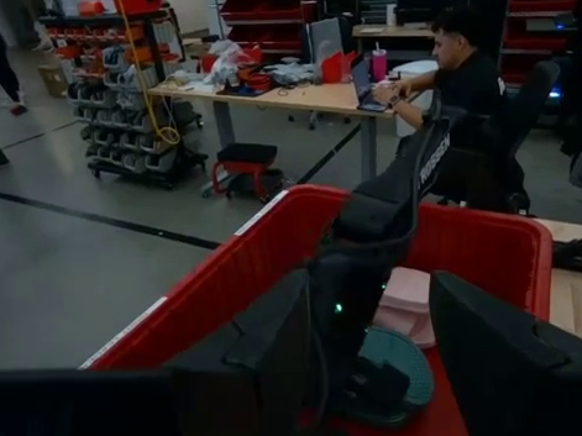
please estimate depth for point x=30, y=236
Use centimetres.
I'd say 285.6 centimetres.
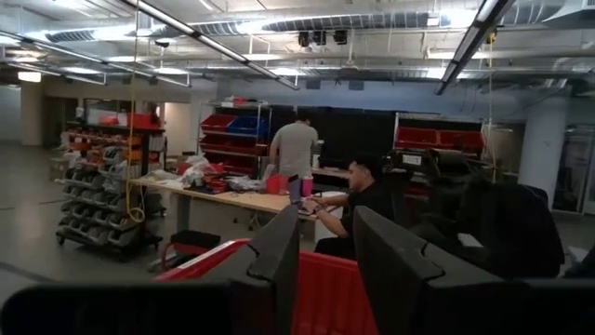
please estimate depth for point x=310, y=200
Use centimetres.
I'd say 226.4 centimetres.
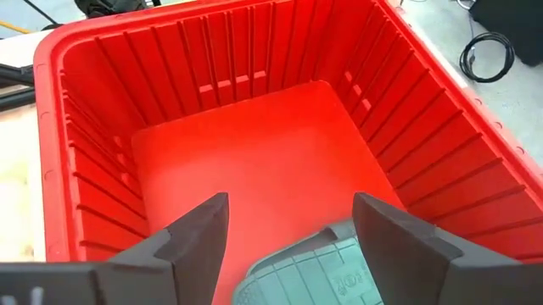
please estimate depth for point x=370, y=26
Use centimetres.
I'd say 40.0 centimetres.
